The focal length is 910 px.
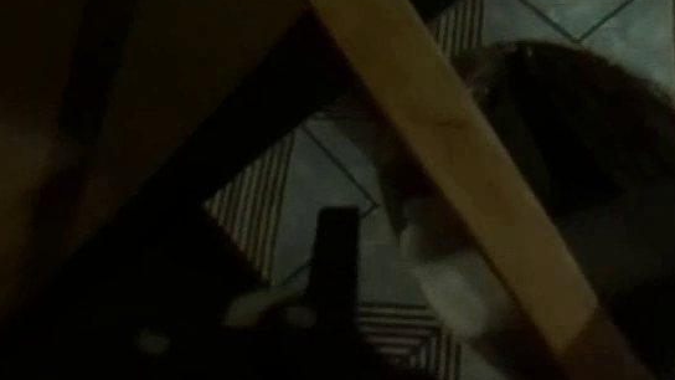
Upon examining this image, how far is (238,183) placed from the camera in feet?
0.657

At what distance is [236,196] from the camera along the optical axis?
0.199 meters

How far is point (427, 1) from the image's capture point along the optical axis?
35.7cm

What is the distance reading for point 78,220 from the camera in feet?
1.090

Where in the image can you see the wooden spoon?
(429, 107)

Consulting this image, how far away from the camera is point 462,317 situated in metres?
0.180

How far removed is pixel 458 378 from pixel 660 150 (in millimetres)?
71

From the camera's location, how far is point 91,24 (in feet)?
0.922

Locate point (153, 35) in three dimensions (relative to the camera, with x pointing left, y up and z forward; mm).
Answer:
(62, 52, 306)

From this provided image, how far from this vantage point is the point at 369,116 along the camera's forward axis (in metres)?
0.201

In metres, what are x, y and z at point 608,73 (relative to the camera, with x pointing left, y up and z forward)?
(-0.059, 0.025, 0.194)

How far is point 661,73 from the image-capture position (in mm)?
189

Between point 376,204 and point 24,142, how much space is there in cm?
14.6
